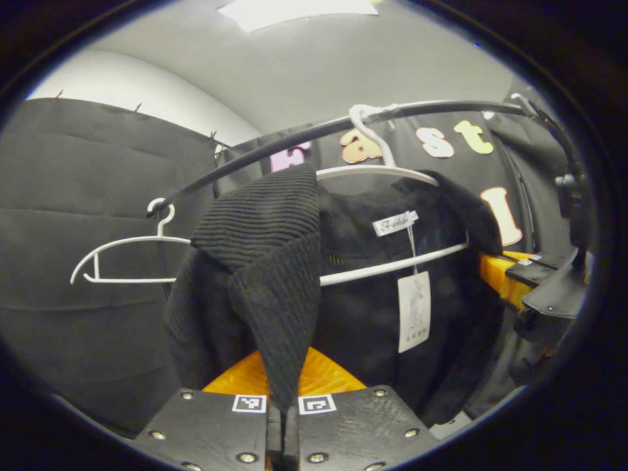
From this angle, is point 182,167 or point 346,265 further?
point 182,167

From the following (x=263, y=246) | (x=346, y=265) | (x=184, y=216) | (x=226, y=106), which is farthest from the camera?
(x=226, y=106)

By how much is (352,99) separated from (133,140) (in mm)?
2564

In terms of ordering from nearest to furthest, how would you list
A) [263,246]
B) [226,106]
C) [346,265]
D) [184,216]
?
[263,246], [346,265], [184,216], [226,106]

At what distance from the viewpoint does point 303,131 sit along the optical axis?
0.239 m

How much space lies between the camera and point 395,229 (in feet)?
0.650

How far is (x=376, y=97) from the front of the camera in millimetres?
2105

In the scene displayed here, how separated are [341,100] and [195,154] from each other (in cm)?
214.2

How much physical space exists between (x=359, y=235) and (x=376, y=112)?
17.4 centimetres

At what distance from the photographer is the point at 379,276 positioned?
0.623ft

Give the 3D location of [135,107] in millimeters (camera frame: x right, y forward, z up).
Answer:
(-1052, 682, 940)

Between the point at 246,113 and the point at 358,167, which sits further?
the point at 246,113

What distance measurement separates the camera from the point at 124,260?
0.594 metres

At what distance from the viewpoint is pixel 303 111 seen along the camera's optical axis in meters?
2.440

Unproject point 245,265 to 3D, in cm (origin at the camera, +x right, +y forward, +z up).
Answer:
(-3.3, 9.6, -1.7)

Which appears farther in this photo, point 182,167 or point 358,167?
point 182,167

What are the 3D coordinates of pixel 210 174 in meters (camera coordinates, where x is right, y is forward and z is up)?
(-0.169, 0.303, 0.117)

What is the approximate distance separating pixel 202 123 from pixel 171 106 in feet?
1.433

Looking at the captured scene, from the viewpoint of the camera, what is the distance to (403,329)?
0.190 meters

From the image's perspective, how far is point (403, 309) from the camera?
19.1cm

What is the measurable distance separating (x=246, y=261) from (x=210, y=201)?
1.228 m

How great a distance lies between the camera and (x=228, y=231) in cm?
10.3

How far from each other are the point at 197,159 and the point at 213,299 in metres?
1.383
